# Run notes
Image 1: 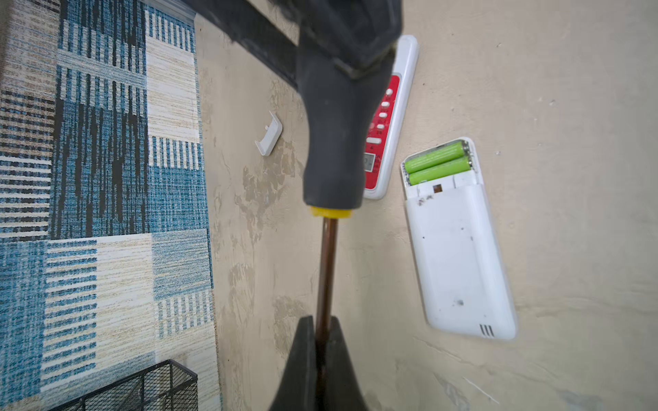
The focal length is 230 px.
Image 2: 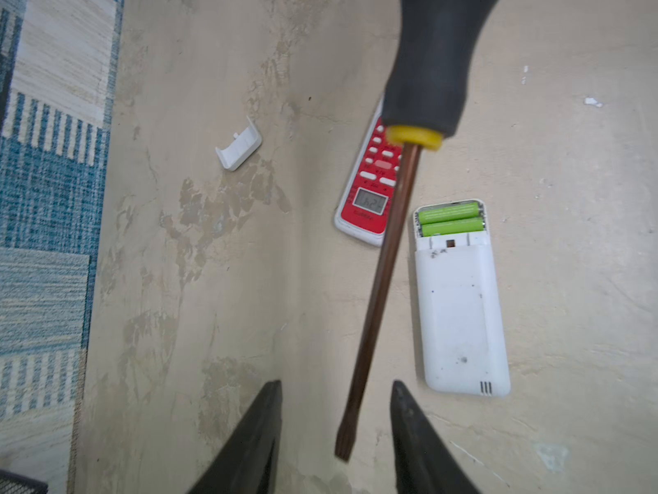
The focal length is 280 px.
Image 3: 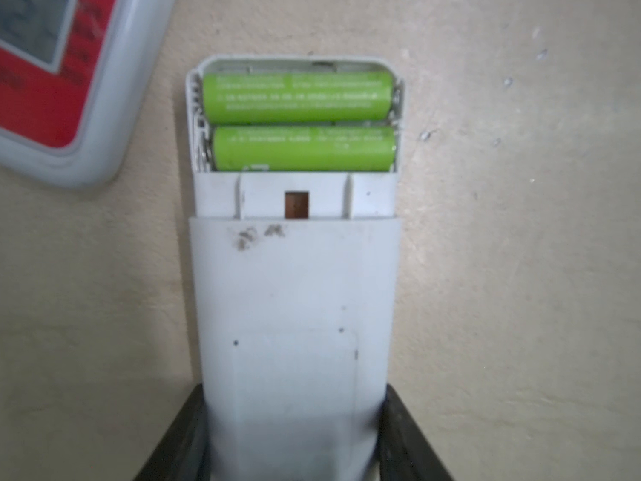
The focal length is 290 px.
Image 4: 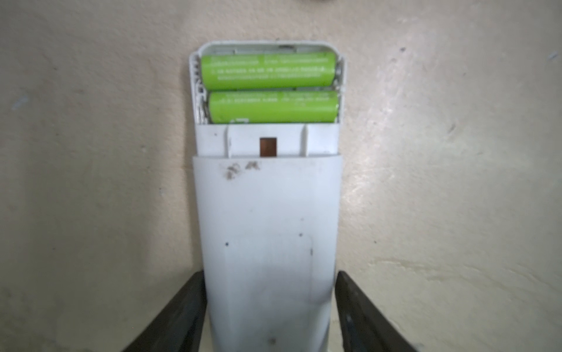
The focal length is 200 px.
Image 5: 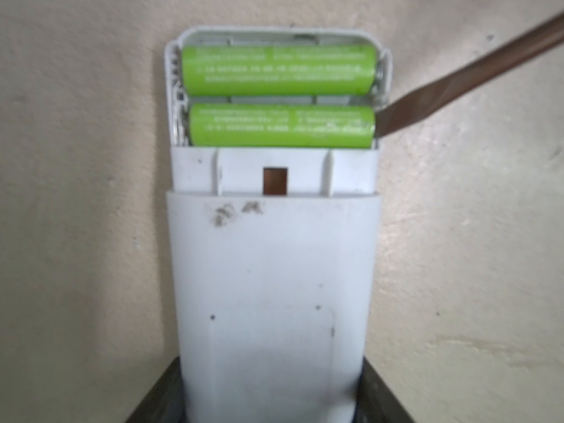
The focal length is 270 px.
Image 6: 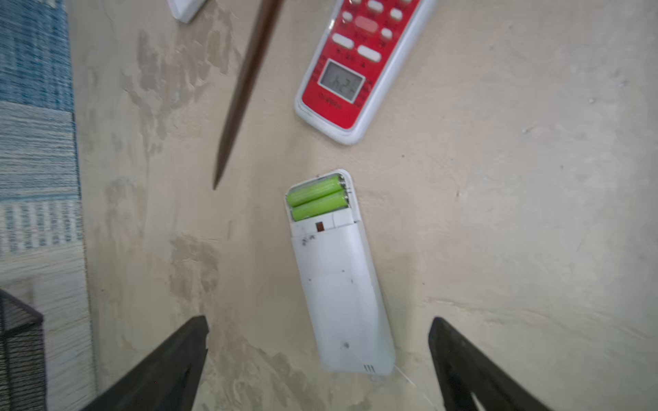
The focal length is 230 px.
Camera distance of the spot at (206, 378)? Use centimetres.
25.6

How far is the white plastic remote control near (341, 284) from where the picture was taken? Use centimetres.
15.5

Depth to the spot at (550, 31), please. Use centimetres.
11.2

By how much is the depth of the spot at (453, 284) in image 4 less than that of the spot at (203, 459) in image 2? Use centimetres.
18.9

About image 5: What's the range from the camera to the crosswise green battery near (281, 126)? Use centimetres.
5.9

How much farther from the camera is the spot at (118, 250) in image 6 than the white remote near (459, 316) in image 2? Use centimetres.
12.7

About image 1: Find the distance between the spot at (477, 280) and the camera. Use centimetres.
15.2

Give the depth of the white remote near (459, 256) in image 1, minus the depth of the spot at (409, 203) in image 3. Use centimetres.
6.9

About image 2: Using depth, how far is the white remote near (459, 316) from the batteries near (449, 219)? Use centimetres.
6.8

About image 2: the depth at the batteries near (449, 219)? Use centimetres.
21.1

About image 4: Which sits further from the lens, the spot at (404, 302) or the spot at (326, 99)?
spot at (404, 302)

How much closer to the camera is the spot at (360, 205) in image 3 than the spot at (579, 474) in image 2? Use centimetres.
10.1

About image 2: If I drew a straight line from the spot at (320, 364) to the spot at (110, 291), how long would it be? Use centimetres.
33.4

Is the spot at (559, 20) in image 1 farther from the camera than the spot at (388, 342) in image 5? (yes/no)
Yes

